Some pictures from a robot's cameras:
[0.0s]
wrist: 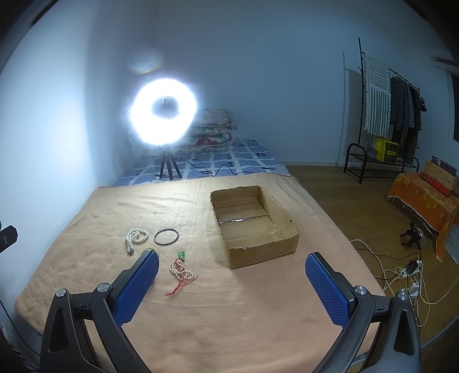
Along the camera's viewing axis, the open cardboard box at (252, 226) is 49 cm out.
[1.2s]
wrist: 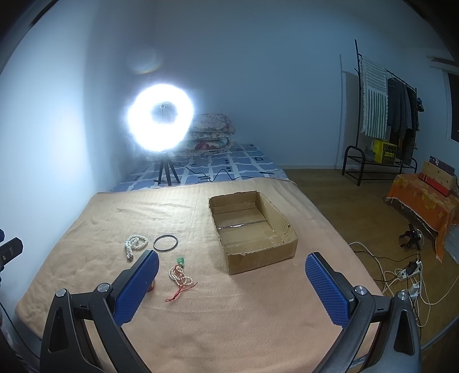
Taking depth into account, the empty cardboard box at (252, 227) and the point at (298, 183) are 131 cm apart.
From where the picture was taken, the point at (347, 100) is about 161 cm away.
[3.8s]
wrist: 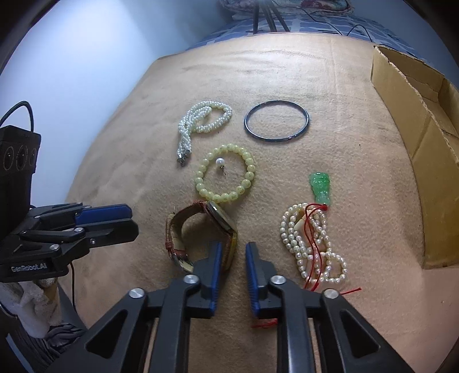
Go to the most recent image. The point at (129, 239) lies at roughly 12 cm from the camera.
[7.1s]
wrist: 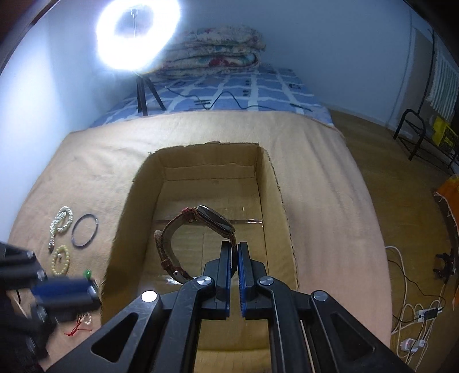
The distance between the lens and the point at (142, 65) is 39 cm.
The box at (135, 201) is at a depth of 20 cm.
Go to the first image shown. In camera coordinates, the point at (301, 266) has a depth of 36 cm.
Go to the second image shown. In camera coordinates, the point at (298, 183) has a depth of 164 cm.
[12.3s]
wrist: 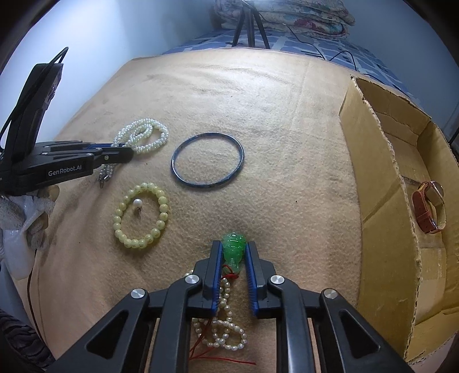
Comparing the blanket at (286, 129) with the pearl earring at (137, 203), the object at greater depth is the blanket.
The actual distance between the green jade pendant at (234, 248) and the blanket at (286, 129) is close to 14 cm.
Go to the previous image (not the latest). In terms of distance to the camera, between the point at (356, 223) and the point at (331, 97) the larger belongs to the point at (331, 97).
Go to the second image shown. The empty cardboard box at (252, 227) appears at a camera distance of 50 cm.
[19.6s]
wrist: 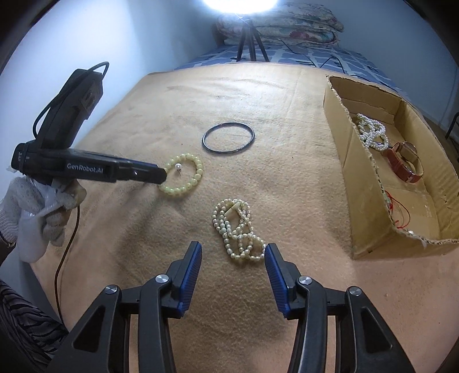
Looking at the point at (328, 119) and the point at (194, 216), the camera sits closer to the point at (194, 216).
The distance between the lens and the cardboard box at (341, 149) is 17 cm.
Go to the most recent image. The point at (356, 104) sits 21 cm from the camera.
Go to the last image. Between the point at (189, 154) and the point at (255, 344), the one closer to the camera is the point at (255, 344).
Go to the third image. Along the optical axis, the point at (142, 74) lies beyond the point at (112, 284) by 27 cm.
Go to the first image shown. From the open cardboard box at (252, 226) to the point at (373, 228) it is 102 cm.
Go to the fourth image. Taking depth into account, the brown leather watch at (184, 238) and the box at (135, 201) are 8 cm apart.
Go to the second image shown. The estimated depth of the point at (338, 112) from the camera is 169 cm.
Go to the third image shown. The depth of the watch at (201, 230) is 15 cm.
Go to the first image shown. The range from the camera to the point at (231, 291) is 31 cm.
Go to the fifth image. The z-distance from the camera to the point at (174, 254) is 13 cm.
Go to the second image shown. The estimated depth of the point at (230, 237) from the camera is 47 cm.
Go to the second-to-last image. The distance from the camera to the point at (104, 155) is 15 cm.
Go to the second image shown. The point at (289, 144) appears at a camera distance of 187 cm.
